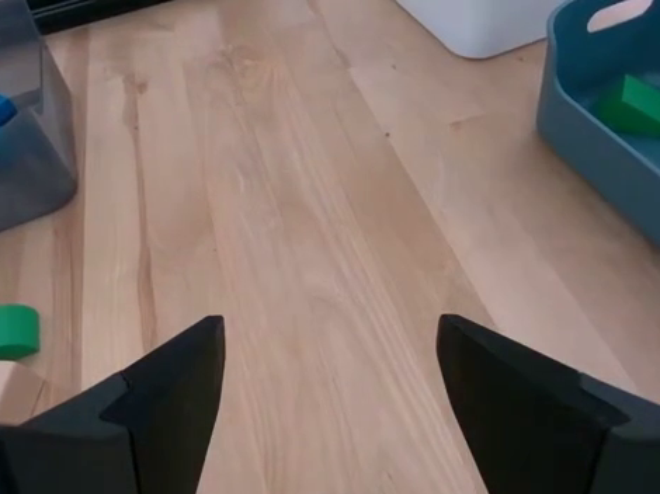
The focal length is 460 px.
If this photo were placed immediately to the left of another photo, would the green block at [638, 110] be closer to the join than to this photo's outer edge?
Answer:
yes
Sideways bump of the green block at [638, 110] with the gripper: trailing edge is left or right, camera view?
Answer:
left
